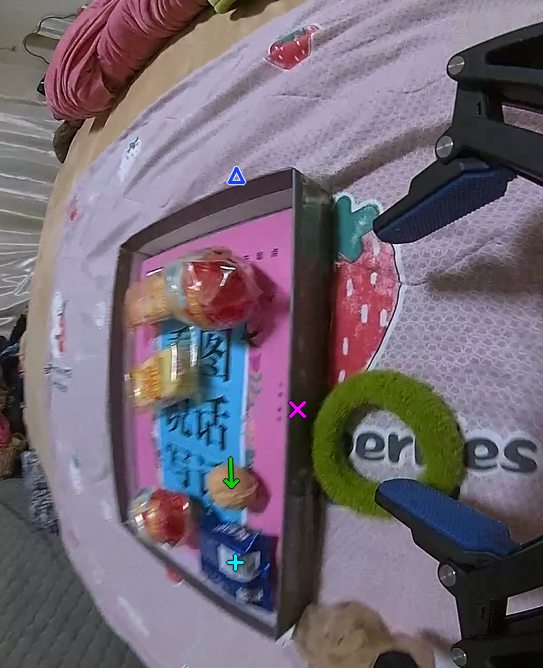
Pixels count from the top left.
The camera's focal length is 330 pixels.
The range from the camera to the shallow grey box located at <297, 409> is six inches.
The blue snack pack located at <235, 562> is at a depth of seven inches.
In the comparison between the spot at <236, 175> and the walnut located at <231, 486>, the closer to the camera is the walnut located at <231, 486>.
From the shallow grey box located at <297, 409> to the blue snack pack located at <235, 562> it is five inches.
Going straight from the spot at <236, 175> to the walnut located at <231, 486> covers nine inches.
